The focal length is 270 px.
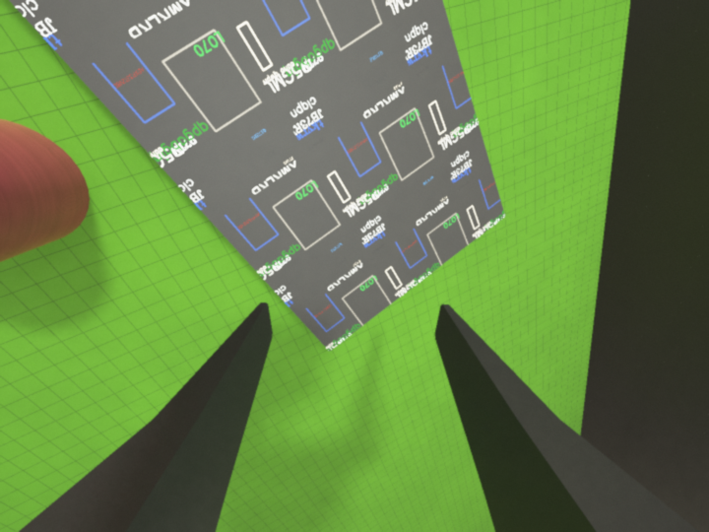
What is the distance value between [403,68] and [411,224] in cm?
7.6

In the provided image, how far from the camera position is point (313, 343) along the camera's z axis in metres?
0.189

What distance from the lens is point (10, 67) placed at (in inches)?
4.04

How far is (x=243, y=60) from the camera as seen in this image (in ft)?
0.357

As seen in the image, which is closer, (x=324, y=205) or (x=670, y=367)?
(x=324, y=205)

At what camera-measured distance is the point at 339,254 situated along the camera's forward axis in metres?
0.151

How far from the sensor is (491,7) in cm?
15.5

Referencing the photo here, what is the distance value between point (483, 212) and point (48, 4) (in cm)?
20.8

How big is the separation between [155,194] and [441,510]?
0.438m

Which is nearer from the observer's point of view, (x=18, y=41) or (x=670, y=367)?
(x=18, y=41)

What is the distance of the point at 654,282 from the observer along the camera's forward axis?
0.478m

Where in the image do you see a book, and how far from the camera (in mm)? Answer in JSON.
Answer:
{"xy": [298, 134], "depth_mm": 124}

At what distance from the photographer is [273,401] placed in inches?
7.64

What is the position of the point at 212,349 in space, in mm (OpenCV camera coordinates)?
(-87, 51, 166)

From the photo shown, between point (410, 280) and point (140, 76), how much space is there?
157mm

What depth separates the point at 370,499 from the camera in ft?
0.899

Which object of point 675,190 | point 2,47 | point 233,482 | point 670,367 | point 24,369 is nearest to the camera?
point 2,47

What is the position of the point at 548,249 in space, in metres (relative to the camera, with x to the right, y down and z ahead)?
(0.172, -0.014, 0.240)
